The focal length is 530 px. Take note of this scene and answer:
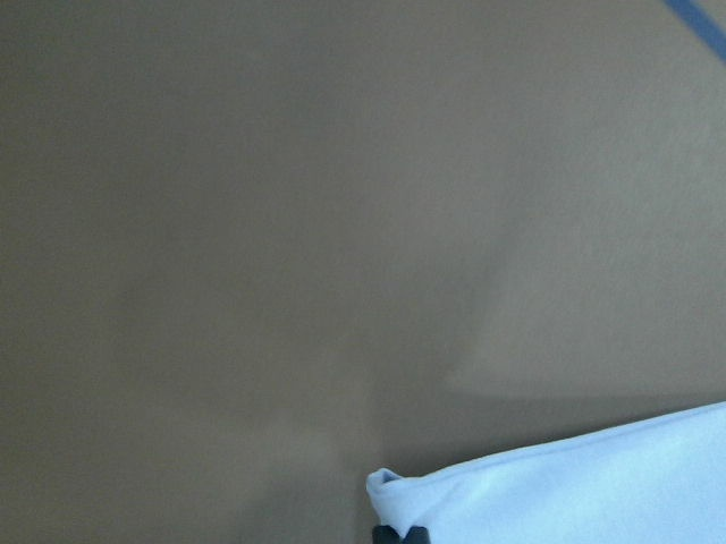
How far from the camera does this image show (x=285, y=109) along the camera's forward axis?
200 millimetres

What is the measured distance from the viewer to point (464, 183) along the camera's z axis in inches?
8.04

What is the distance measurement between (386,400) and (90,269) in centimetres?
11.9

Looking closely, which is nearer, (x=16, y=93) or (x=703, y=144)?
(x=16, y=93)

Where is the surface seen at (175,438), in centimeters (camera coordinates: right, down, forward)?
(-6.9, 6.0, 19.3)

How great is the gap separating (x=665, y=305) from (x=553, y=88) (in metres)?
0.10

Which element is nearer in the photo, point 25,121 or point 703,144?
point 25,121

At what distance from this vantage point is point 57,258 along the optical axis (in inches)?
7.56

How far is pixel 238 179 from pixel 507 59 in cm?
11.6

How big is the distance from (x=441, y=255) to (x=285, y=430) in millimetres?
88

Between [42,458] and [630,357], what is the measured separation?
0.22 m

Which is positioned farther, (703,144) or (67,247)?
(703,144)

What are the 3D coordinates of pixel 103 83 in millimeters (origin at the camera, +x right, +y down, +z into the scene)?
(-98, -72, 198)

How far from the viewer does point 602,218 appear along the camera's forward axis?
20.9 centimetres

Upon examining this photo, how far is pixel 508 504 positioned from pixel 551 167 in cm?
13.0

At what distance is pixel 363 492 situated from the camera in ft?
0.64

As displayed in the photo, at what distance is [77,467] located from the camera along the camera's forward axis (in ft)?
0.62

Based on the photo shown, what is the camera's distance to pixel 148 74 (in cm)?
20.0

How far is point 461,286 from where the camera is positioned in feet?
0.66

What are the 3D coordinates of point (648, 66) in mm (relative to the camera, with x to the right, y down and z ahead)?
(117, -86, 215)

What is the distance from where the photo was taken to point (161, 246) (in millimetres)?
194
